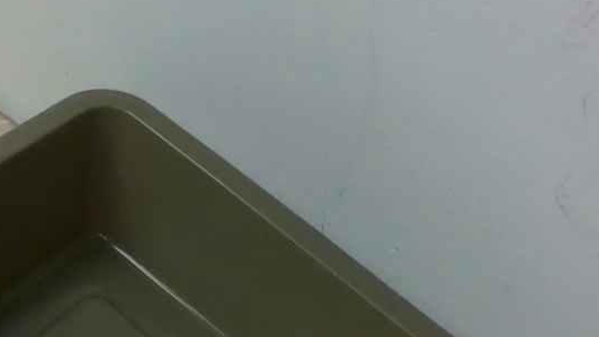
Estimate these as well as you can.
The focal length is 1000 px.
Report the depth value at point column 346, row 140.
Answer:
around 489 millimetres
Taking depth into account, what's the distance between point column 47, row 234 and point column 133, row 314?
Answer:
around 68 millimetres
I need to know which is nearer the camera, point column 284, row 145 or point column 400, row 30.
Answer:
point column 400, row 30
As seen in the photo, which lies farther from the camera: point column 133, row 314 or point column 388, row 43?
Answer:
point column 133, row 314
I need to know if point column 47, row 234 is closer than 300 millimetres to the camera.
Answer:
no
Compute the depth of point column 399, row 108 in camera coordinates.
Answer:
around 459 millimetres
